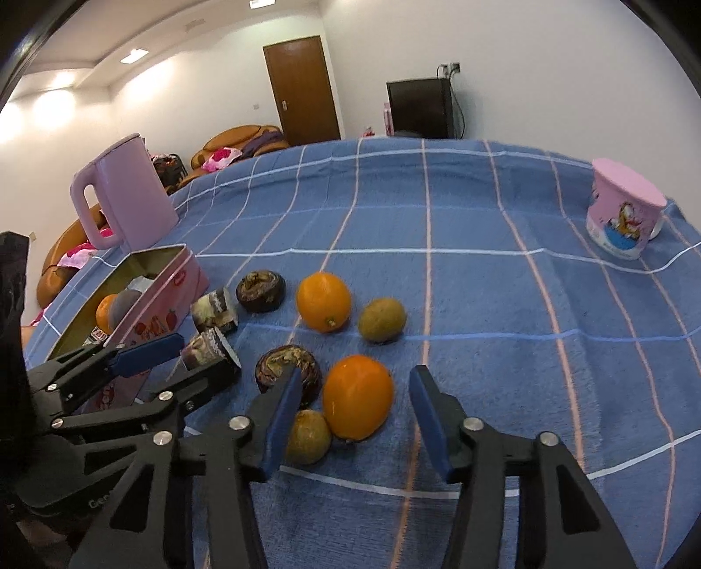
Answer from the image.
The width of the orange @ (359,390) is 32 mm.
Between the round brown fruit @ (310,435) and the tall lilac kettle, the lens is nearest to the round brown fruit.
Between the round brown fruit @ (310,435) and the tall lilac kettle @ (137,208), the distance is 489 mm.
